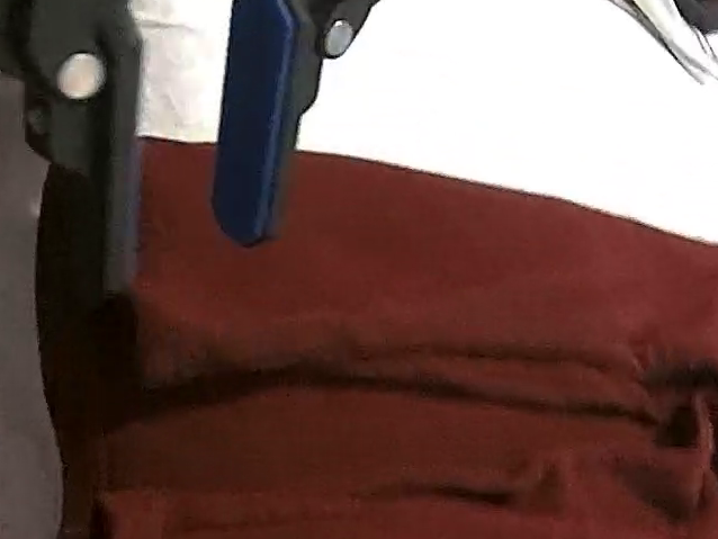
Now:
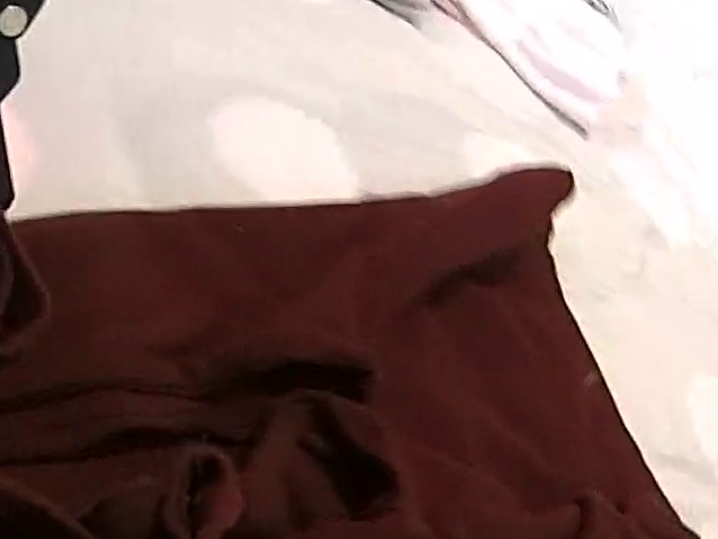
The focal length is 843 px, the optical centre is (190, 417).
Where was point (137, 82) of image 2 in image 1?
[542, 89]
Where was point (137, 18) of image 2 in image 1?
[527, 28]
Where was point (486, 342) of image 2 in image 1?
out of view
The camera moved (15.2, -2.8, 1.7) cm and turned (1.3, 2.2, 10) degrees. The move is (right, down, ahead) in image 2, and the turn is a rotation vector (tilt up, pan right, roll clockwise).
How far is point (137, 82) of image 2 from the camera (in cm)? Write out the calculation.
Same point in image 1: (542, 89)
Lens distortion: too large to triangulate
Depth ≈ 35.7 cm
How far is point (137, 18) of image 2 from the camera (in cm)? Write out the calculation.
Same point in image 1: (527, 28)
Lens distortion: too large to triangulate
Depth ≈ 38.1 cm
